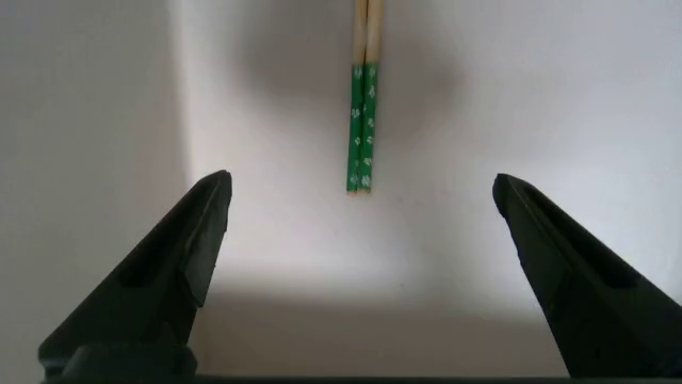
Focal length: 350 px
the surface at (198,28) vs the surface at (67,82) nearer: surface at (67,82)
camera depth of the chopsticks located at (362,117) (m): 0.19
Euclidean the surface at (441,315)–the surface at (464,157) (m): 0.10
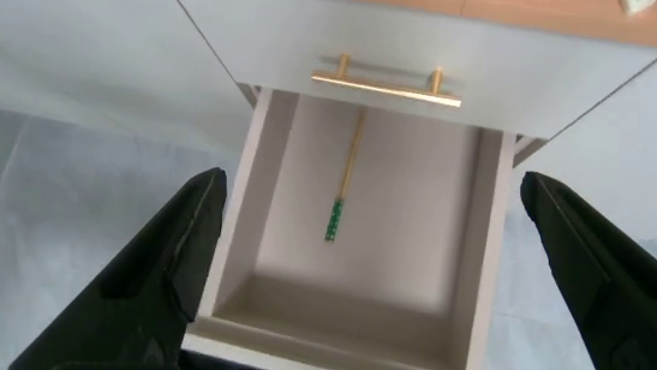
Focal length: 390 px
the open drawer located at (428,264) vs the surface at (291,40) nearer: surface at (291,40)
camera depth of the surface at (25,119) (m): 1.12
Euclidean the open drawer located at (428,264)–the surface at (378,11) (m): 0.42
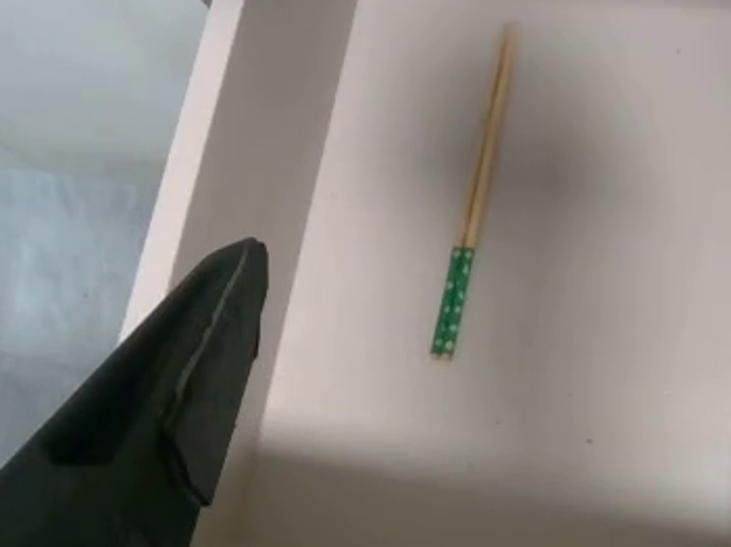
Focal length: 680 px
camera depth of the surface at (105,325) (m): 0.94
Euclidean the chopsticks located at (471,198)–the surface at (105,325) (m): 0.65
